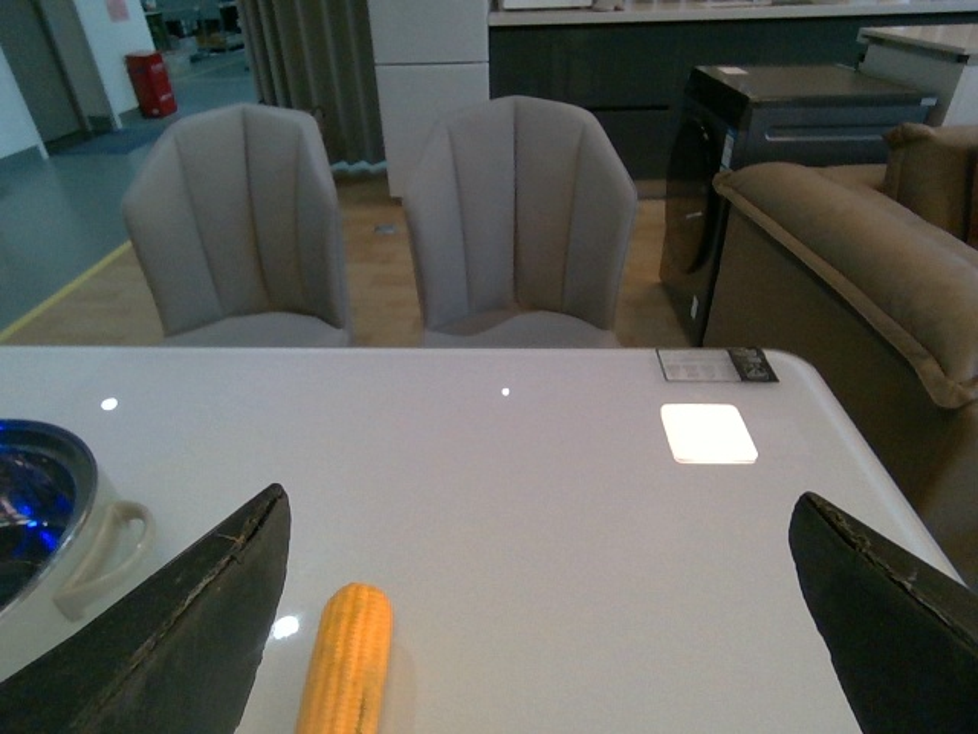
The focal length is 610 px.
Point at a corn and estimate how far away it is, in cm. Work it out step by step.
Location: (347, 659)
Edge pixels: (312, 655), (387, 668)
Size in pixels = sqrt((387 - 312)**2 + (668 - 655)**2) = 76 px
Actual size ~ 4.8 cm
Distance = focal length * actual size / size in pixels = 610 * 4.8 / 76 = 38.5 cm
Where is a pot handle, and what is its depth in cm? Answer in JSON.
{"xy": [107, 552], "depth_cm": 37.8}
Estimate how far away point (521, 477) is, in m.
0.610
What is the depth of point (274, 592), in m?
0.093
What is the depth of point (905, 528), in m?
0.551
